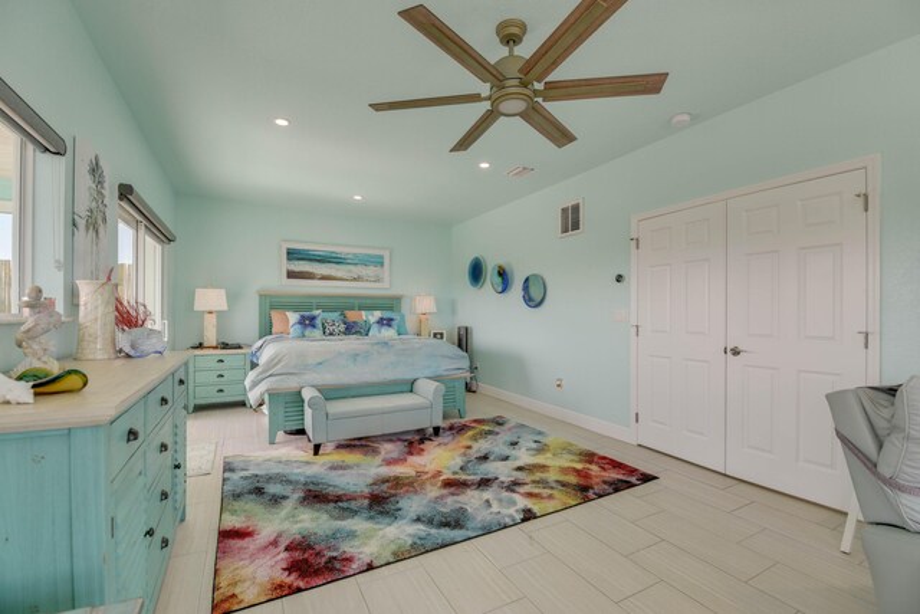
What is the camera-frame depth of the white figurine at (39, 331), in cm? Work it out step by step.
Edges: (31, 286), (20, 374)
Actual span across the view ~ 27.6 cm
Apparent span = sqrt((31 - 20)**2 + (374 - 286)**2) = 89 px
Focal length ~ 410 px
Depth = focal length * actual span / apparent span = 410 * 27.6 / 89 = 127.1 cm
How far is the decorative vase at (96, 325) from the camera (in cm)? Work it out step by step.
Edges: (96, 280), (96, 360)
Actual span across the view ~ 35.6 cm
Apparent span = 360 - 280 = 80 px
Depth = focal length * actual span / apparent span = 410 * 35.6 / 80 = 182.4 cm
